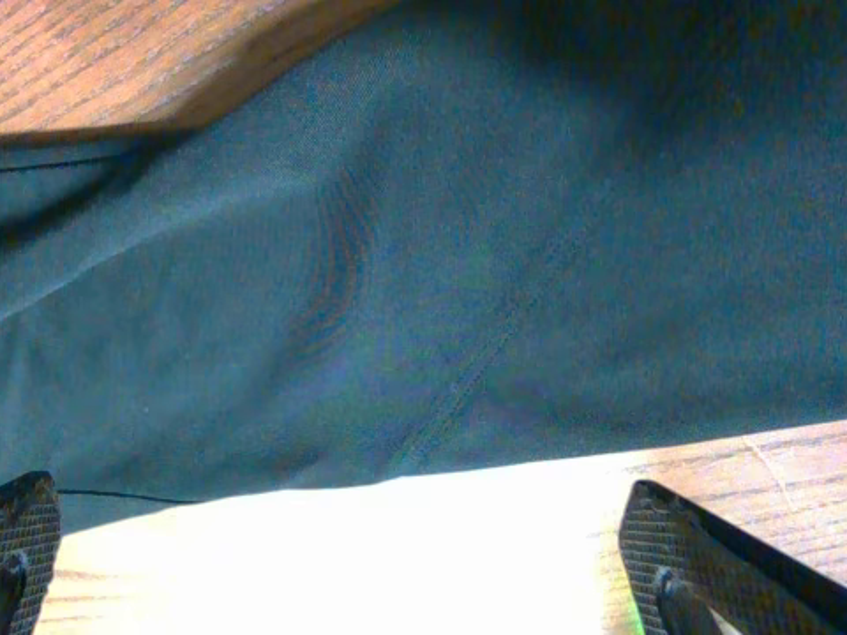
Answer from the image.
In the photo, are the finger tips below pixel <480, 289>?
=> Yes.
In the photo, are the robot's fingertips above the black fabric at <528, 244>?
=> No.
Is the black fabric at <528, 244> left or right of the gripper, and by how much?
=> Right by 4.8 centimeters.
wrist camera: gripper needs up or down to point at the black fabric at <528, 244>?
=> Up.
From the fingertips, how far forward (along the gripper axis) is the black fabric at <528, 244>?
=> About 7.0 centimeters.
